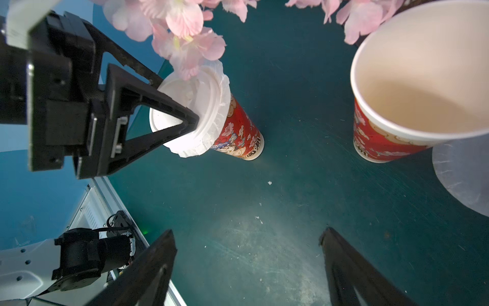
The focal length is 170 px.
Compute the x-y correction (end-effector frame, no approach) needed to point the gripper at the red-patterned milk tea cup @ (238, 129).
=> 0.8cm to the left and 0.6cm up should do it.
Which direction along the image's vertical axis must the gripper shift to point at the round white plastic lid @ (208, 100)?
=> Go up.
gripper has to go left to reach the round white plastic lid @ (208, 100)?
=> Yes
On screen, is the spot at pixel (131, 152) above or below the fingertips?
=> In the image, the spot at pixel (131, 152) is above the fingertips.
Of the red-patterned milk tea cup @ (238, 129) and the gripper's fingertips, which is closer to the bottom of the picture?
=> The gripper's fingertips are nearer the bottom of the picture than the red-patterned milk tea cup @ (238, 129).
